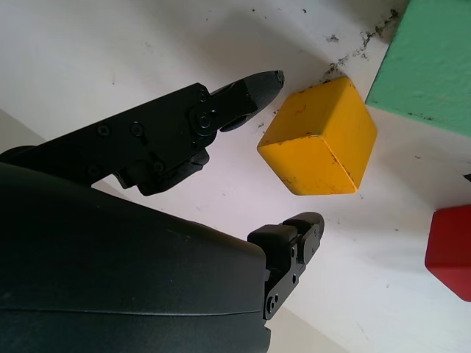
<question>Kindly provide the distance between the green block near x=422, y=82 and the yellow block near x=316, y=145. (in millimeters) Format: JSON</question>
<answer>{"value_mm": 56}</answer>
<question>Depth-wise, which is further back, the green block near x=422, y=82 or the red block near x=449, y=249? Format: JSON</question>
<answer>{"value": "red block"}</answer>
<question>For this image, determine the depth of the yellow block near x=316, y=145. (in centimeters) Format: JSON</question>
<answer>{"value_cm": 14.9}</answer>
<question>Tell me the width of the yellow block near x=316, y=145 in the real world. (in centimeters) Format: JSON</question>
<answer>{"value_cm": 6.8}</answer>
